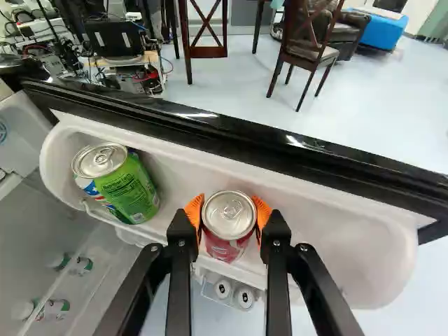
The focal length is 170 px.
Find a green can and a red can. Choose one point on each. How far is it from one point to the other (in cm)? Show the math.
Green can: pixel (120, 176), depth ≈ 17.0 cm
Red can: pixel (229, 211), depth ≈ 16.2 cm
Difference across the image ≈ 11.6 cm
Depth difference = 17.0 − 16.2 = 0.8 cm
Straight-line distance = √(difference across the image² + depth difference²) = √(11.6² + 0.8²) = 11.6 cm
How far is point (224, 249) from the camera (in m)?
0.17
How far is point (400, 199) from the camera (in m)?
0.13
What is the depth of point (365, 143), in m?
1.44
